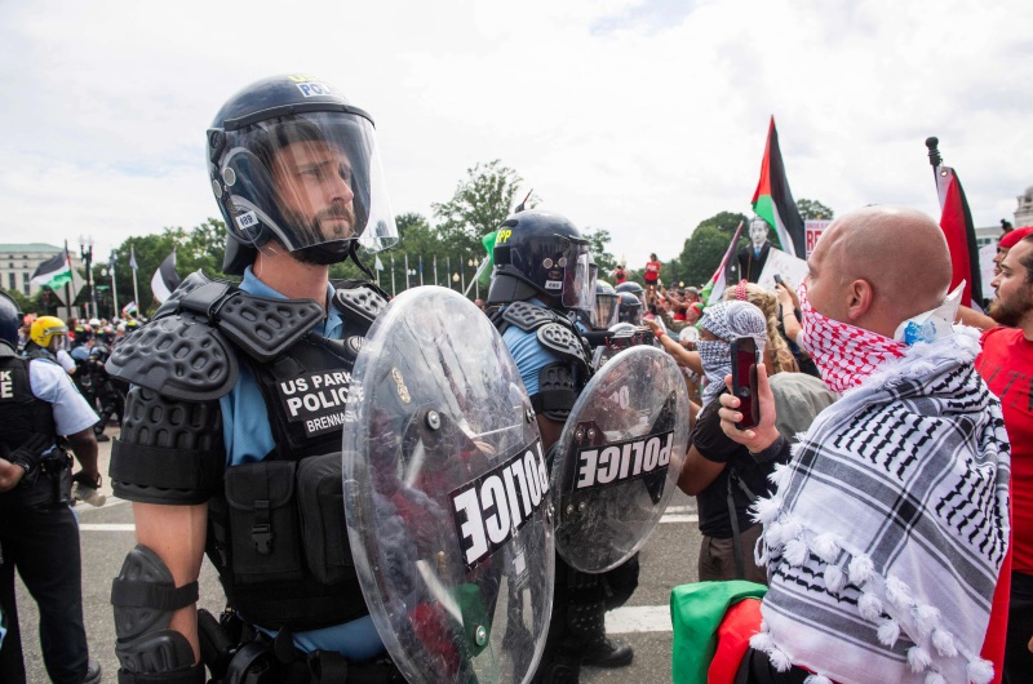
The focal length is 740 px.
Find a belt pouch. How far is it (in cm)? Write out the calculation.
Position in the image: (324, 519)
Endpoints: (317, 456), (332, 583)
Apparent size = sqrt((332 - 317)^2 + (583 - 456)^2) = 128 px
Actual size: about 16.0 cm
Depth = focal length * actual size / apparent size = 740 * 16.0 / 128 = 92.5 cm
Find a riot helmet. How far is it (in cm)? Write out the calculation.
Position in the image: (296, 173)
Endpoints: (236, 93), (353, 248)
Apparent size = sqrt((353 - 236)^2 + (248 - 93)^2) = 194 px
Actual size: about 29.4 cm
Depth = focal length * actual size / apparent size = 740 * 29.4 / 194 = 112.1 cm
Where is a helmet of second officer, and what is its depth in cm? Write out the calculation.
Position in the image: (542, 262)
Endpoints: (496, 236), (594, 292)
Apparent size = sqrt((594 - 496)^2 + (292 - 236)^2) = 113 px
Actual size: about 29.0 cm
Depth = focal length * actual size / apparent size = 740 * 29.0 / 113 = 189.9 cm
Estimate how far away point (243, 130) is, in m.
1.106
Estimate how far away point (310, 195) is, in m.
1.119
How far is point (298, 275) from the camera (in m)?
1.151
